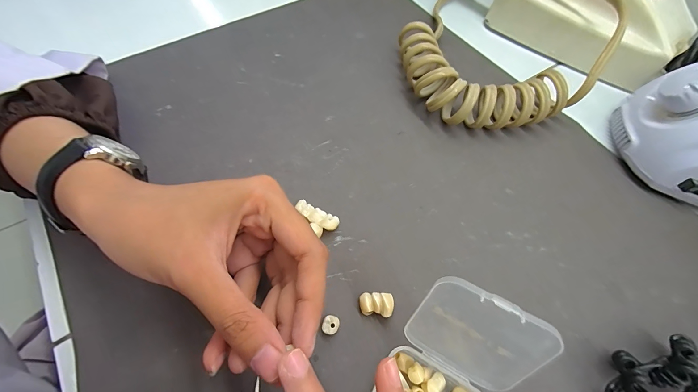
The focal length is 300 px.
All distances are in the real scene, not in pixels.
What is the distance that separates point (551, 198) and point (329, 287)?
177 millimetres

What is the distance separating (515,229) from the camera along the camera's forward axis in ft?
0.702

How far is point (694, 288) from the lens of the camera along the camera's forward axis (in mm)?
194

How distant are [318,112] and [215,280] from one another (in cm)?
17.3

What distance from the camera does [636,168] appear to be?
23.1cm

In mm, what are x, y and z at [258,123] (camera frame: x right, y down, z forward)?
(-78, -63, 256)

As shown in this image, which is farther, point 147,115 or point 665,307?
point 147,115

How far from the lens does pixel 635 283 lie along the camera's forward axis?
19.6 centimetres

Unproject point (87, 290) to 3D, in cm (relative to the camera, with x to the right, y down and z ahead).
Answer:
(-16.1, 5.8, 18.4)

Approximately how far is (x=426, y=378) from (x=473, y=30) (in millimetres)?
342

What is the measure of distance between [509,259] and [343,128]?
161mm

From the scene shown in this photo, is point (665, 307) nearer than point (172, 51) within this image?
Yes

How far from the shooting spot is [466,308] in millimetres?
138

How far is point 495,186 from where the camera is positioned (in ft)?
0.742

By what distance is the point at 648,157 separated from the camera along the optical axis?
223mm

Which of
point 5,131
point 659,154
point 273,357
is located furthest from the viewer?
point 659,154

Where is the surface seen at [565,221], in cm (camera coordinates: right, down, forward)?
(15.7, 1.9, 21.6)

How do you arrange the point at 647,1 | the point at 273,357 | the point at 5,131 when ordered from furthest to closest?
the point at 647,1 > the point at 5,131 > the point at 273,357

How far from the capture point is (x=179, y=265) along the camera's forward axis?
0.129 meters

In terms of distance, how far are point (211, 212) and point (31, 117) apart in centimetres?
13.4

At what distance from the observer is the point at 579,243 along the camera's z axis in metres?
0.209

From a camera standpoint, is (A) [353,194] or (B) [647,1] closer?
(A) [353,194]

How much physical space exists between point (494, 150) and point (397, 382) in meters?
0.196
